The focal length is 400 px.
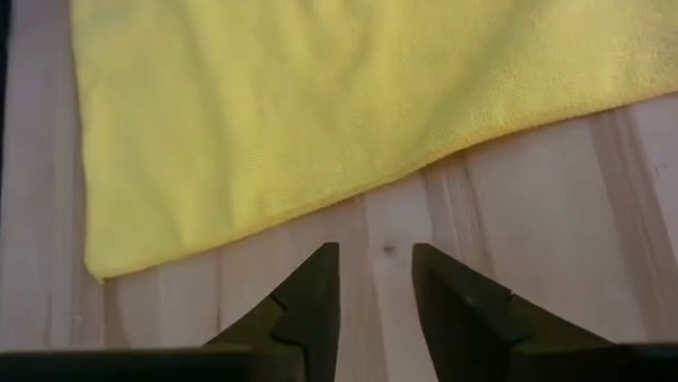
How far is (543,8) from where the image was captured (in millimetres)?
202

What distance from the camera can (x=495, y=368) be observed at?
6.4cm

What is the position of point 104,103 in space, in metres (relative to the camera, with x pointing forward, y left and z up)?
(0.285, 0.165, 0.061)

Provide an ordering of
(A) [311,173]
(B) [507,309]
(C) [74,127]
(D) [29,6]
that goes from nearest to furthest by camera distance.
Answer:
(B) [507,309] → (A) [311,173] → (C) [74,127] → (D) [29,6]

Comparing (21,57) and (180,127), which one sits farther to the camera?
(21,57)

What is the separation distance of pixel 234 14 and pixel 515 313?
0.834ft

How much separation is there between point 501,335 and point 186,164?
0.232m

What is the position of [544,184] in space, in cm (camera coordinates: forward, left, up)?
(19.0, -9.8, 0.3)

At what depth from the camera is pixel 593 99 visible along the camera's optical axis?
18.9 centimetres

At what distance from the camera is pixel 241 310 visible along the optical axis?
228mm

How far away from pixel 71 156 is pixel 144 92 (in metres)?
0.073

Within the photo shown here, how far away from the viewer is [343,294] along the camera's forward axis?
0.212 metres

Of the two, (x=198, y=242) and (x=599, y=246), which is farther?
(x=198, y=242)

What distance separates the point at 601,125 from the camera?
18.7cm

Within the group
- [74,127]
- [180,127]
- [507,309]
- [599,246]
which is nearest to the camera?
[507,309]

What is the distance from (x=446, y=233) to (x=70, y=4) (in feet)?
1.076

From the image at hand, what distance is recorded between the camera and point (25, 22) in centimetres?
32.6

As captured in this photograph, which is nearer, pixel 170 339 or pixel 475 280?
pixel 475 280

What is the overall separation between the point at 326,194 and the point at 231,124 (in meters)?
0.078

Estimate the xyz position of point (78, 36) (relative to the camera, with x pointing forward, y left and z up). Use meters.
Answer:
(0.304, 0.195, 0.116)

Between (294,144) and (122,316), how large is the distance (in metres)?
0.154

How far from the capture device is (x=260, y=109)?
0.244m

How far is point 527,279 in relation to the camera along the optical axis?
0.612 feet
